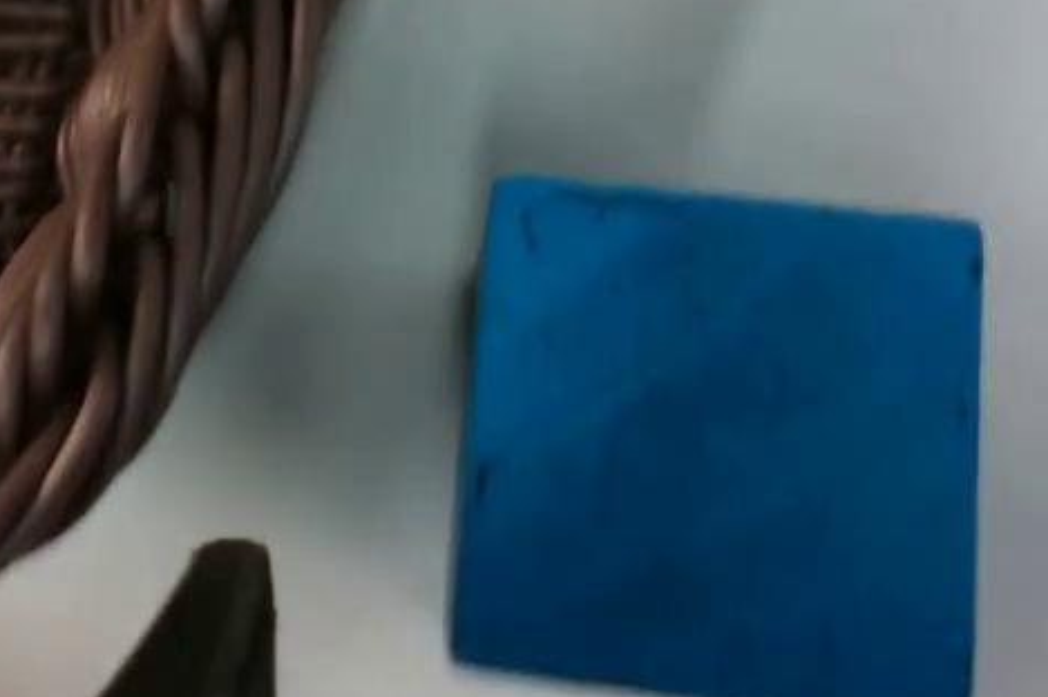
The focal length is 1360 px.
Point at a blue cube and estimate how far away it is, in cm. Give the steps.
Pixel: (716, 450)
Edge pixels: (463, 427), (977, 478)
Apparent span = sqrt((977 - 463)^2 + (478 - 427)^2) = 517 px
Actual span ≈ 4.9 cm
Depth = focal length * actual span / apparent span = 1360 * 4.9 / 517 = 12.9 cm
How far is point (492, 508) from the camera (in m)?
0.134
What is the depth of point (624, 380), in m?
0.135
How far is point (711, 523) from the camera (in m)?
0.132
